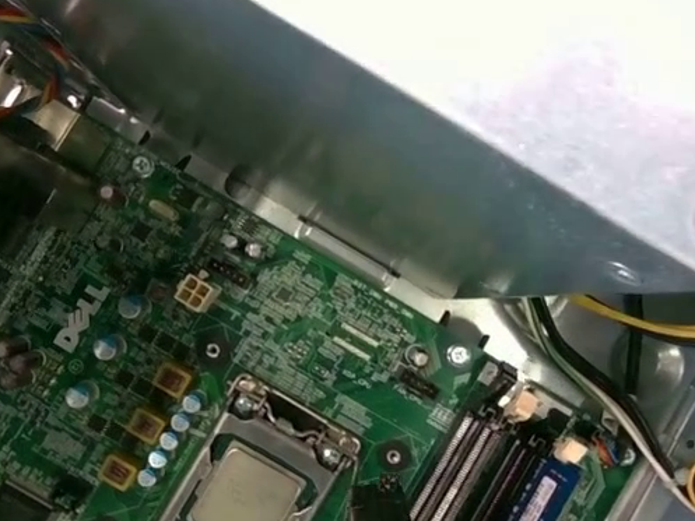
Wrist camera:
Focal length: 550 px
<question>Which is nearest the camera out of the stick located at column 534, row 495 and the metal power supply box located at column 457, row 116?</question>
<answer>metal power supply box</answer>
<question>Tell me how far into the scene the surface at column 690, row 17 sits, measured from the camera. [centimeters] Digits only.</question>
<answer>6.3</answer>
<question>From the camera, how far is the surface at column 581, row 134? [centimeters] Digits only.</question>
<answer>6.2</answer>
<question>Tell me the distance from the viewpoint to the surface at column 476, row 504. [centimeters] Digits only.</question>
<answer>19.3</answer>
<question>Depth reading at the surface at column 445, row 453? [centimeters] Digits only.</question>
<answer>19.7</answer>
